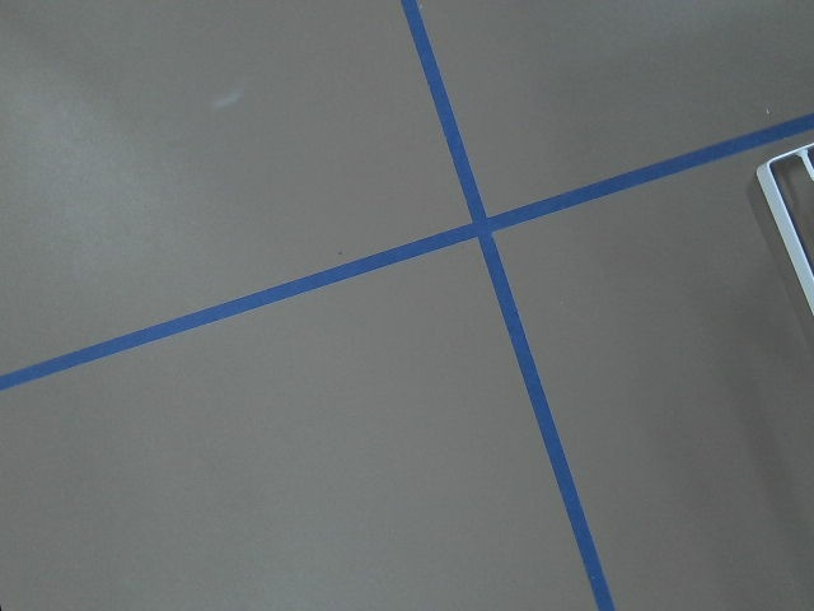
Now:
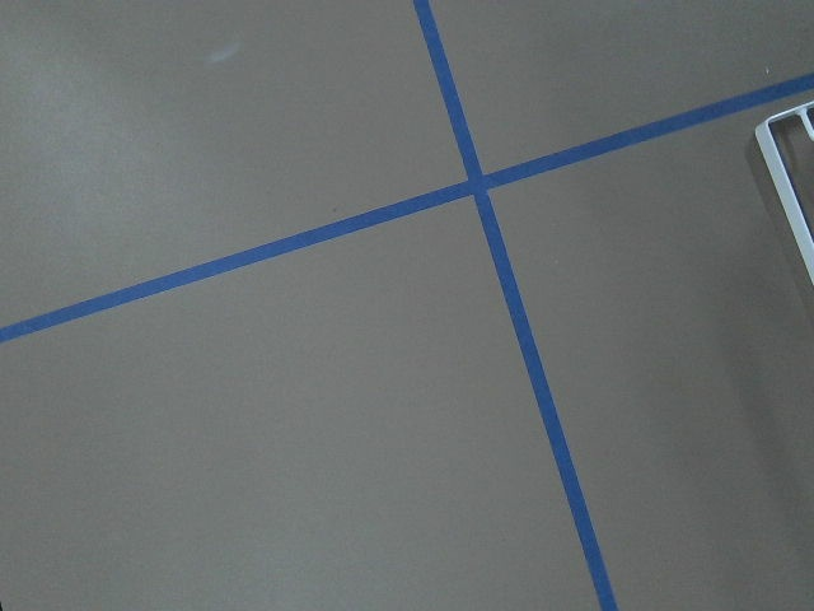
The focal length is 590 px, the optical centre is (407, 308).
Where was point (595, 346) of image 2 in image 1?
[602, 386]
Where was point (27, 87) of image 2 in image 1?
[33, 132]
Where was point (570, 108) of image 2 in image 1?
[573, 150]
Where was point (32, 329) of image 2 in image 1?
[42, 373]
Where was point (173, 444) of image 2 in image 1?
[184, 487]
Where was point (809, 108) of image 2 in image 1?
[809, 150]
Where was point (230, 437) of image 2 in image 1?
[241, 479]
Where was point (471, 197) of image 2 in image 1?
[475, 239]
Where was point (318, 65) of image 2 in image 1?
[323, 109]
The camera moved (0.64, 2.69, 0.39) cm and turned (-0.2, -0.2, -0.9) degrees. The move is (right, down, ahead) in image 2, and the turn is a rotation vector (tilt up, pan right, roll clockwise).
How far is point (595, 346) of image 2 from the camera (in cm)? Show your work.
Match in image 1: (602, 386)
Lens distortion: small
Without the rotation = (602, 386) rotated by (0.2, 0.2, 0.9) degrees = (603, 387)
Disparity in y = 387 - 346 = 41 px
Pixels from centre = 387 - 308 = 79 px
Depth = (focal length * move down - pixels from centre * move ahead) / disparity = (590 * 2.69 - 79 * 0.39) / 41 = (1587.1 - 30.81) / 41 = 1556.29 / 41 = 38.0 cm
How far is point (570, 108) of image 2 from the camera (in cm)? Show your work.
Match in image 1: (573, 150)
Lens distortion: small
Without the rotation = (573, 150) rotated by (0.2, 0.2, 0.9) degrees = (578, 150)
Disparity in y = 150 - 108 = 42 px
Pixels from centre = 150 - 308 = -158 px
Depth = (focal length * move down - pixels from centre * move ahead) / disparity = (590 * 2.69 - (-158) * 0.39) / 42 = (1587.1 - (-61.62)) / 42 = 1648.72 / 42 = 39.3 cm
